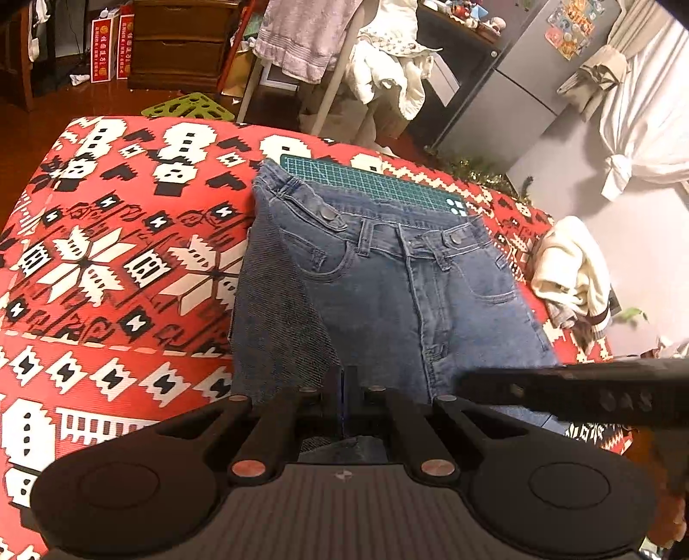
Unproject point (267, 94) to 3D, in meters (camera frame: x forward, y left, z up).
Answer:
(1.357, 0.392, 1.057)

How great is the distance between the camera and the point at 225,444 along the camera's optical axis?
0.235 feet

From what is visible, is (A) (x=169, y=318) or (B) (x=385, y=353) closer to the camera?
(A) (x=169, y=318)

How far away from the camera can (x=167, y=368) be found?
0.709 ft

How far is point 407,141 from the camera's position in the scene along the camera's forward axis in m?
1.565

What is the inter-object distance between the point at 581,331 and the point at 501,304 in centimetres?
21.8

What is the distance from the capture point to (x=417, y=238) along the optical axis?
1.243ft

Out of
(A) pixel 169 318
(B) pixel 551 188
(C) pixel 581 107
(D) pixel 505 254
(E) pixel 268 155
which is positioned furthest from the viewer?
(B) pixel 551 188

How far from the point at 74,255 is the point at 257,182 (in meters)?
0.205

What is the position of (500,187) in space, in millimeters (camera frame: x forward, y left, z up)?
(1458, -814, 593)

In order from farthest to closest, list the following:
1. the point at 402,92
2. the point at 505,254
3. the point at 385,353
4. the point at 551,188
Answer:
the point at 551,188 → the point at 402,92 → the point at 505,254 → the point at 385,353

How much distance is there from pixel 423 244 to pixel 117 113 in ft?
4.663

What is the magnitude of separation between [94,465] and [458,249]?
16.51 inches

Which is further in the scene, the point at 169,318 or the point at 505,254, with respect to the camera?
the point at 505,254

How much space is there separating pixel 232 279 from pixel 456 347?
9.03 inches

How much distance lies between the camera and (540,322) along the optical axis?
0.424 m

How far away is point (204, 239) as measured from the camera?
0.281 metres

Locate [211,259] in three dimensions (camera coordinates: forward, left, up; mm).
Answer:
(274, 122, 38)

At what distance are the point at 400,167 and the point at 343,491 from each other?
19.23 inches

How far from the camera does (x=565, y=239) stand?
41.1 centimetres

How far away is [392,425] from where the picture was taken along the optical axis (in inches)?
3.24

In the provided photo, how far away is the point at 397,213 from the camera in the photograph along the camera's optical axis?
1.290 feet

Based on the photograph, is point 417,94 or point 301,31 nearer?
point 301,31
